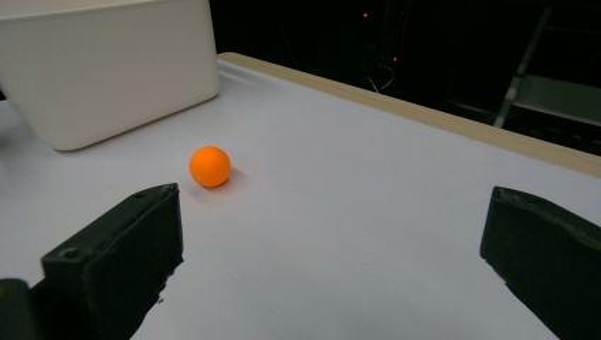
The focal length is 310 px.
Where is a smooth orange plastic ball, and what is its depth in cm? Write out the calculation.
Location: (209, 159)
Endpoints: (189, 166), (230, 166)
Size in the image = 230 - 189 = 41 px
Physical size: about 3.8 cm
Depth = focal length * physical size / size in the image = 310 * 3.8 / 41 = 28.7 cm
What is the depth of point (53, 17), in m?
0.29
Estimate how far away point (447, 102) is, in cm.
146.7
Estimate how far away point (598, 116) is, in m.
1.26
